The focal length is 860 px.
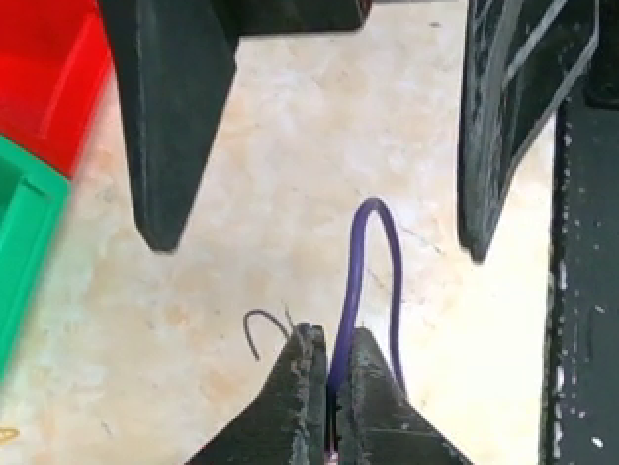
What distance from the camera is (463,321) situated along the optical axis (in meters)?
0.487

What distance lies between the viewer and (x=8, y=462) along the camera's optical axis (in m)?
0.444

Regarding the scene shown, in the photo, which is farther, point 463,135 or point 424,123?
point 424,123

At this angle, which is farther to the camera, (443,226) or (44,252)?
(443,226)

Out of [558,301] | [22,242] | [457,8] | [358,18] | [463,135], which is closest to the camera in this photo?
[463,135]

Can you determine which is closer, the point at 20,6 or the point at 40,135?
the point at 40,135

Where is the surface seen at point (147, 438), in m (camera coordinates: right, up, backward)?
(-0.085, -0.109, -0.453)

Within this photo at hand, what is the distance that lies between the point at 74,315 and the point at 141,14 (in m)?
0.313

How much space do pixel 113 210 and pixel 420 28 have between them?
238 mm

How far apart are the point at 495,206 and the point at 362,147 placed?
35.5cm

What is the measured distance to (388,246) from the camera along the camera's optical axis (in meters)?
0.506

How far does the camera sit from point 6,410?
1.498ft

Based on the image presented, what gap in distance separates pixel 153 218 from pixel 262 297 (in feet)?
0.951

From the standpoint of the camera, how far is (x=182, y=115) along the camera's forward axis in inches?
8.44

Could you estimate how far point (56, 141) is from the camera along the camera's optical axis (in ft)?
1.576

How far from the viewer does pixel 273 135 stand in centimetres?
53.7

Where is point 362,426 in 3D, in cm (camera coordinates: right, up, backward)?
(0.6, -2.2, -9.8)

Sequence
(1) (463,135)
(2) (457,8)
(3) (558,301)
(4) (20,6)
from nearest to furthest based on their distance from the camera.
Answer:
(1) (463,135) < (3) (558,301) < (4) (20,6) < (2) (457,8)

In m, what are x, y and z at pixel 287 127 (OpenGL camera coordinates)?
(-0.013, 0.066, -0.540)

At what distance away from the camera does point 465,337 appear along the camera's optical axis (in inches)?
19.02

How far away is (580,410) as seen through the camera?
0.465 m

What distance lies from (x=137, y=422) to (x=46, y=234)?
0.374 feet

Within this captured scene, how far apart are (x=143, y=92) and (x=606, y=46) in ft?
1.434
